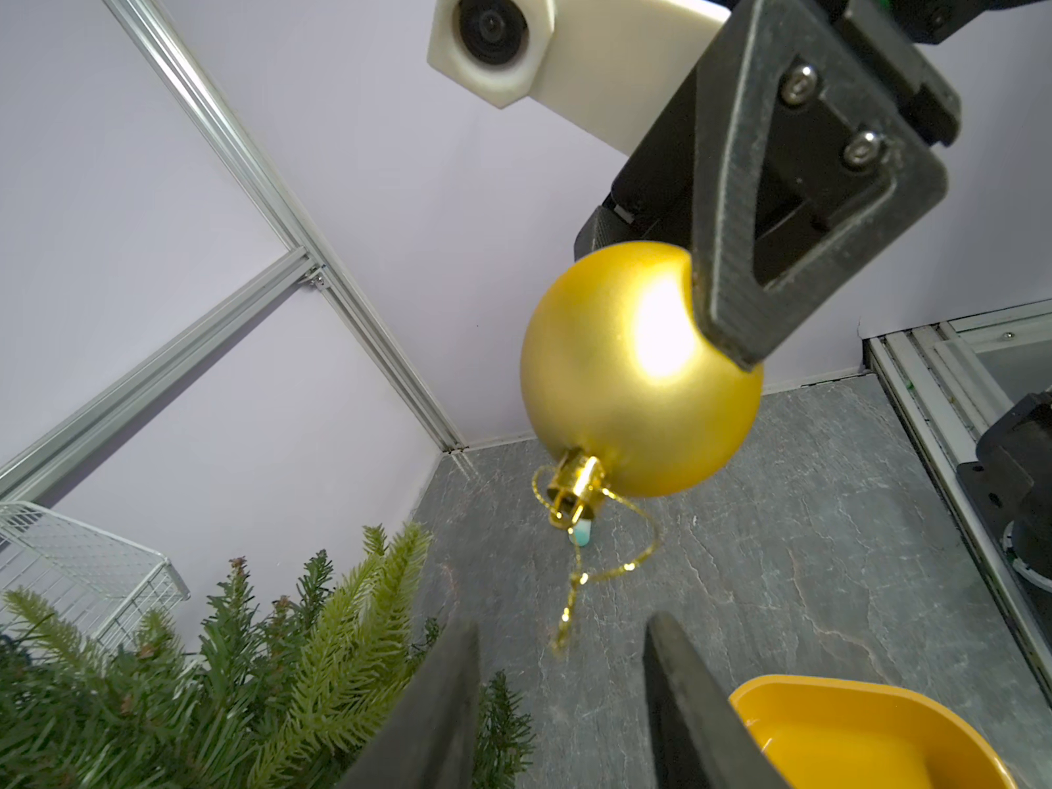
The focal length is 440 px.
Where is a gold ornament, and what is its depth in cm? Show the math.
Pixel: (641, 406)
Edge pixels: (554, 284), (684, 488)
Size in the image = √((684 - 554)² + (488 - 284)²) = 242 px
Real size ≈ 5.0 cm
Depth = focal length × real size / size in the image = 440 × 5.0 / 242 = 9.1 cm
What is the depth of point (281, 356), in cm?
63.1
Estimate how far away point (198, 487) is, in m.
0.513
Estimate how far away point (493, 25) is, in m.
0.114
